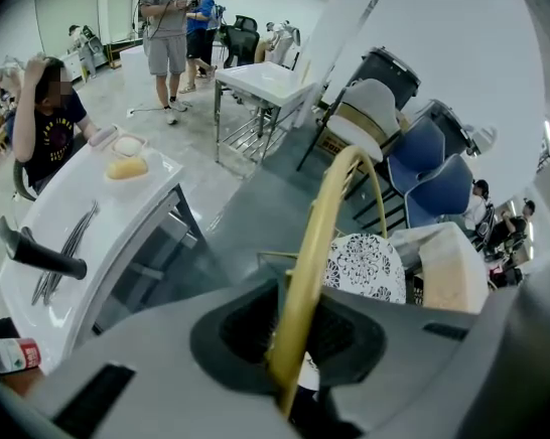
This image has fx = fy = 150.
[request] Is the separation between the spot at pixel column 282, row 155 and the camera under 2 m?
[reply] Yep.
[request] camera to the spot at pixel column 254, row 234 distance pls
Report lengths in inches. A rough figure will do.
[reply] 32 in.
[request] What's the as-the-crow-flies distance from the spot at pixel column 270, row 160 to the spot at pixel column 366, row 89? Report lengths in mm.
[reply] 857 mm.
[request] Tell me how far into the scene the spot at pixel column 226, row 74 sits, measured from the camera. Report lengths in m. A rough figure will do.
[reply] 0.61 m.
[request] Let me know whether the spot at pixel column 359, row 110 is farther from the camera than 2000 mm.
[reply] Nope.
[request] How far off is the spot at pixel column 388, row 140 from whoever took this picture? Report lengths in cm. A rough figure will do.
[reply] 91 cm.
